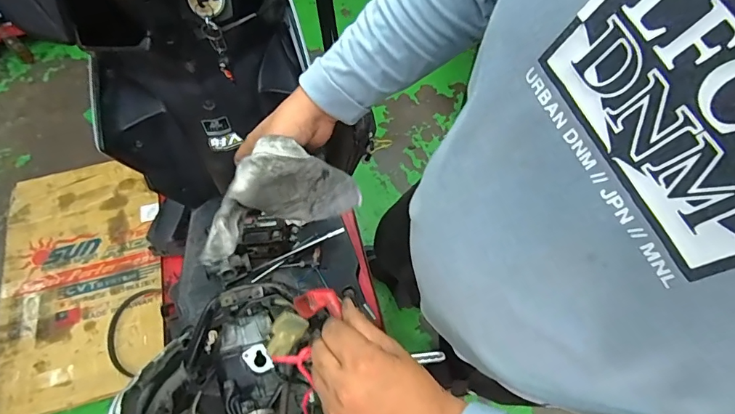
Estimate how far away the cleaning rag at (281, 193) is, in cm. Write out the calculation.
Opposite edges: (200, 258), (359, 189)
Real size ≈ 21.9 cm
Size in pixels = sqrt((359 - 200)^2 + (258 - 189)^2) = 173 px
Focal length ≈ 430 px
Depth = focal length * real size / size in pixels = 430 * 21.9 / 173 = 54.4 cm
